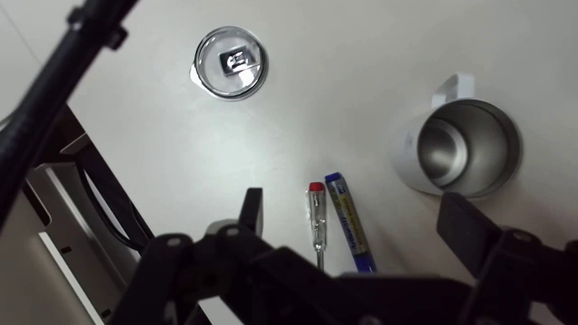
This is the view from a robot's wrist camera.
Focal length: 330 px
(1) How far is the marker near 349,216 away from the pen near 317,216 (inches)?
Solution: 1.4 in.
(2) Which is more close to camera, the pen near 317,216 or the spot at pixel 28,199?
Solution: The pen near 317,216.
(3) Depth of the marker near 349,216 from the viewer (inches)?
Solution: 14.1 in.
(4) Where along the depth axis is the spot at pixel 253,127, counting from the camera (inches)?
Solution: 15.1 in.
